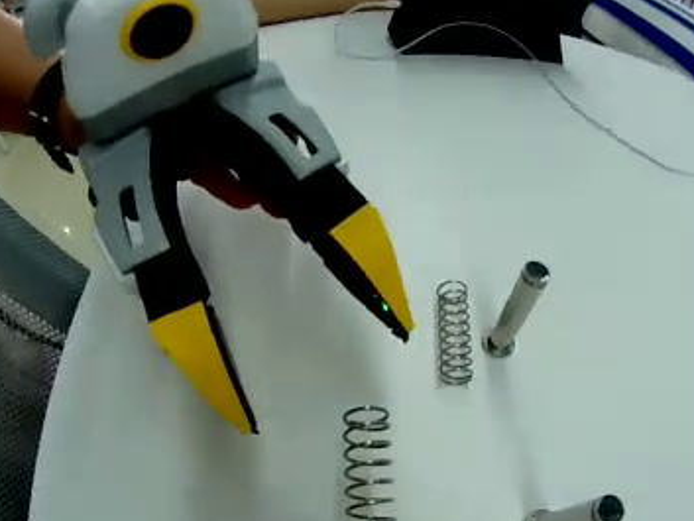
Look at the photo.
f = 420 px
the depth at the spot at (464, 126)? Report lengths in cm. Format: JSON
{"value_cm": 32.6}
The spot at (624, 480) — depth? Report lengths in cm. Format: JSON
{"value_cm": 14.3}
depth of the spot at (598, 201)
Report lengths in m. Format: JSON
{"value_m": 0.270}
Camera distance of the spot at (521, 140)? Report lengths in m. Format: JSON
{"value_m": 0.317}
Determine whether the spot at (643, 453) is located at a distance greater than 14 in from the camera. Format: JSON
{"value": false}
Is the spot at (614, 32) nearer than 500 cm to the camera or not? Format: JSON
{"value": true}
